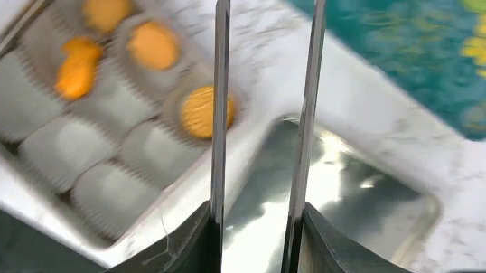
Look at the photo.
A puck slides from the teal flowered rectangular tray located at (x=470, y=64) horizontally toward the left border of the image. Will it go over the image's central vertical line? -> yes
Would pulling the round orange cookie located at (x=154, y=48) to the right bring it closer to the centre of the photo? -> yes
